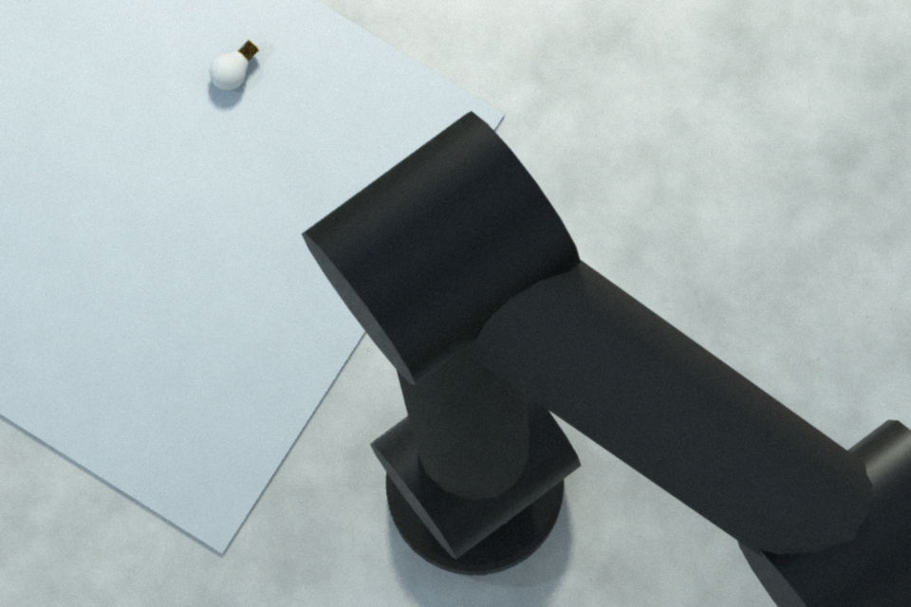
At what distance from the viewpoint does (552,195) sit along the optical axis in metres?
2.42

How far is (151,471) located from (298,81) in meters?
0.29

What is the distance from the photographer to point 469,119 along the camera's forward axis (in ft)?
5.45

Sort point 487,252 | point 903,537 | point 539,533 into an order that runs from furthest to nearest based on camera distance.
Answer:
point 539,533
point 903,537
point 487,252

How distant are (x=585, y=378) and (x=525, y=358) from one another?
32 mm

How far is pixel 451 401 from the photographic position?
6.120 ft

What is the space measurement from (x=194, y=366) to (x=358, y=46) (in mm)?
255

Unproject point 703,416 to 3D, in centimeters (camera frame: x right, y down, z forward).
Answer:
(12.2, 5.6, 170.2)

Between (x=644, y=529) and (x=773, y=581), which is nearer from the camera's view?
(x=773, y=581)

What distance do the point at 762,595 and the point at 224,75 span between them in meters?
0.52

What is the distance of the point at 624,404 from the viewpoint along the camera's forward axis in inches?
66.49

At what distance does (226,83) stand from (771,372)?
1.410 feet

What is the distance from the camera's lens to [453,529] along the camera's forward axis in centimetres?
217.6

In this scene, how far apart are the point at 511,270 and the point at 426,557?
72.2 centimetres

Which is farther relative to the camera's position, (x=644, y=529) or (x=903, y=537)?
(x=644, y=529)

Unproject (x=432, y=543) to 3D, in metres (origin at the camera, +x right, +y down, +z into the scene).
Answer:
(-0.016, 0.163, 2.337)

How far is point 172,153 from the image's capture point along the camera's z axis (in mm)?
2420

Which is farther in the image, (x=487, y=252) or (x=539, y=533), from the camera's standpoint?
(x=539, y=533)

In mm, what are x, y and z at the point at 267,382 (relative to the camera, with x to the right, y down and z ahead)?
(-131, 55, 2391)

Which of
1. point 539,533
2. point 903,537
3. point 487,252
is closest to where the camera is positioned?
point 487,252

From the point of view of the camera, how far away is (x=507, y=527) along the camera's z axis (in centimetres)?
233.9

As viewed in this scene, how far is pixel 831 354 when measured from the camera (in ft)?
7.86

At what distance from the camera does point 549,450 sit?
7.155 feet
